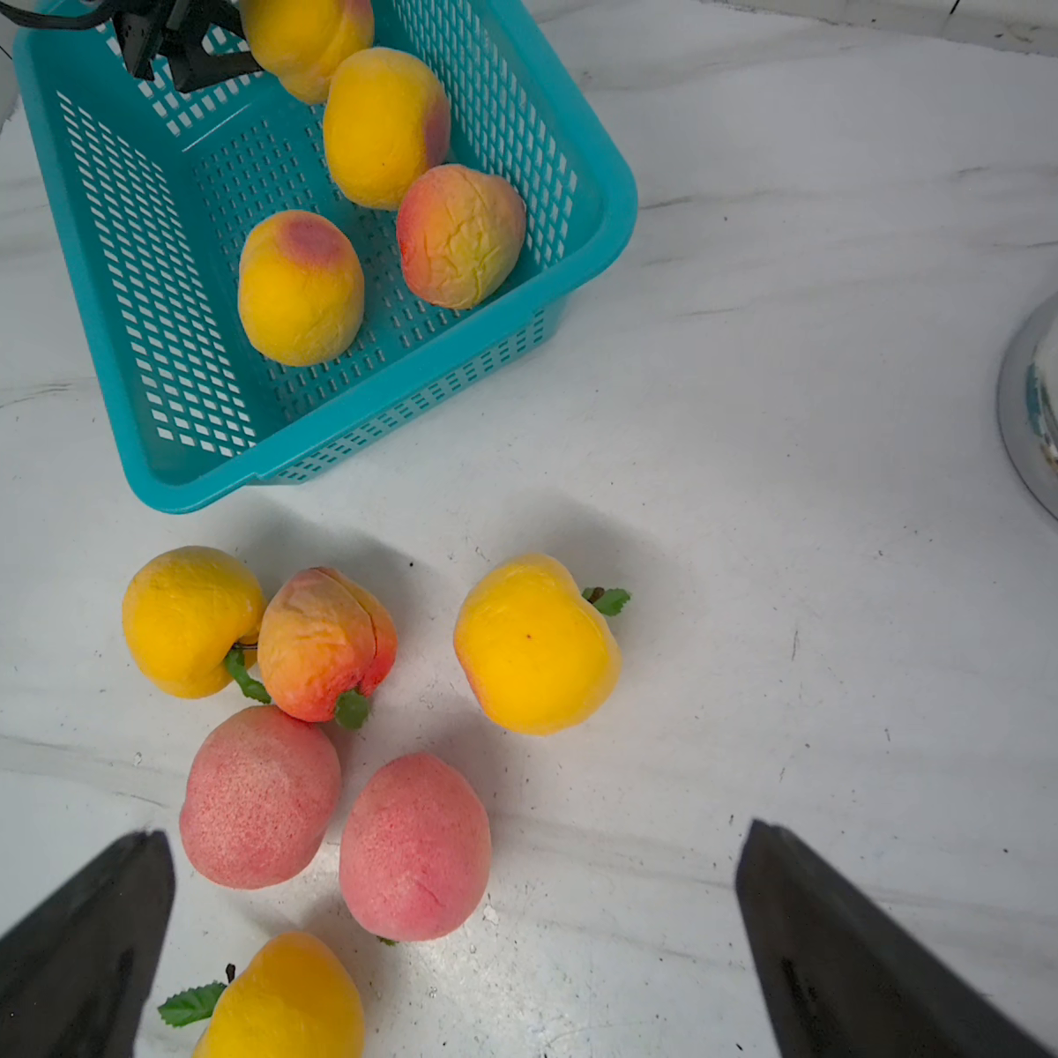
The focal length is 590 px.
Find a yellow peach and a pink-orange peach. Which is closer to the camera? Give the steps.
Yellow peach: pixel (386, 108), depth ≈ 33.4 cm
Pink-orange peach: pixel (415, 835), depth ≈ 25.8 cm
Compare the depths: 25.8 < 33.4
Closer to the camera: pink-orange peach
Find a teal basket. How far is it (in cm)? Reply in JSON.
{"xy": [168, 170], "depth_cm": 44.7}
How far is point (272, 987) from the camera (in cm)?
26.9
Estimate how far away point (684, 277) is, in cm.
34.4
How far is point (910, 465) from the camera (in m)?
0.296
